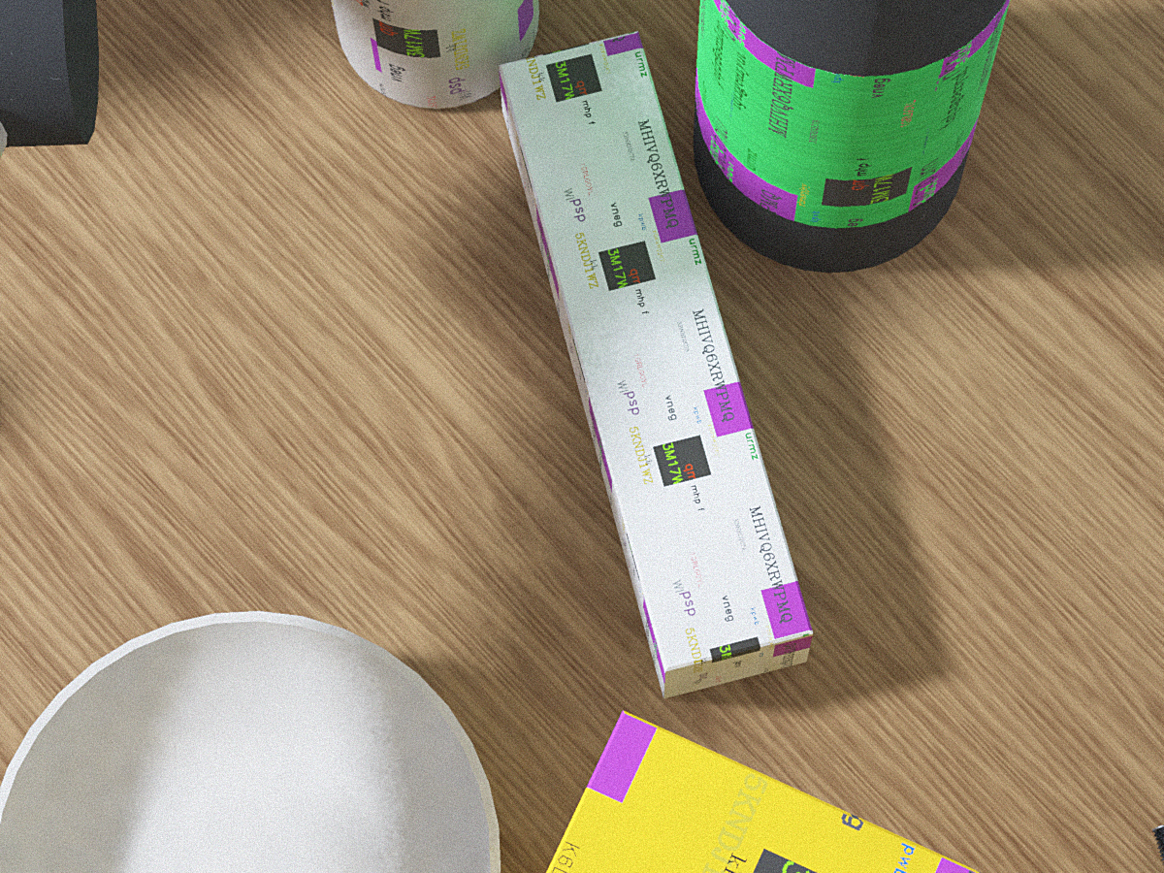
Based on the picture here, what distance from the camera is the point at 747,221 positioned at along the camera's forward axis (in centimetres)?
101.0

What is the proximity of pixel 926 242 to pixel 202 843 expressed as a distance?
29.7cm

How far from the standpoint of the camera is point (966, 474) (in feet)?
3.297

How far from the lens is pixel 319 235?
1031 mm

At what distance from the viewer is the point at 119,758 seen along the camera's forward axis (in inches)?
38.14

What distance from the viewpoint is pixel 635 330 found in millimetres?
980

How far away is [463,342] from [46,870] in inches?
8.27

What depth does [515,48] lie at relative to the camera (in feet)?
3.361

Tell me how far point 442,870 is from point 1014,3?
1.118 feet

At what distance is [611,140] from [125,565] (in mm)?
201

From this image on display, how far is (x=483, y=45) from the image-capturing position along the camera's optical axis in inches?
39.46

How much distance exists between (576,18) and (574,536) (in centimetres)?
17.6

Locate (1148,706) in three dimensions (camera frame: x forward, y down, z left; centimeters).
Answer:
(98.2, 8.3, -17.3)

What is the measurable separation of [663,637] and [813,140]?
0.153 m

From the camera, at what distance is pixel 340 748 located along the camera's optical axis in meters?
0.974

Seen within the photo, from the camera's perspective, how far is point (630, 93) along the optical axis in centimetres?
100.3

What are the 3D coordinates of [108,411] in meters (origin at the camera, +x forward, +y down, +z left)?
(1.014, -0.008, 0.149)

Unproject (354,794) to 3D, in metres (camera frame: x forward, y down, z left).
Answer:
(0.973, 0.108, 0.069)
